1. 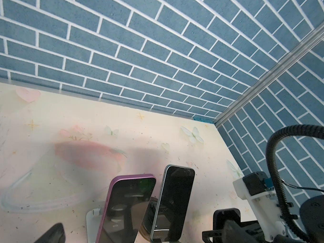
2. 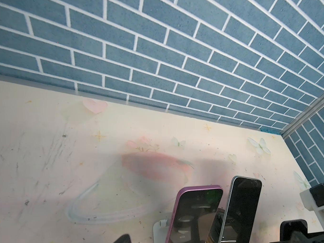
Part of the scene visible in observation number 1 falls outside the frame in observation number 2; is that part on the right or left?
Right
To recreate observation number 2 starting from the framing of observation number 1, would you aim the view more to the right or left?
Left
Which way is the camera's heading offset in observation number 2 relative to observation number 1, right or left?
Left
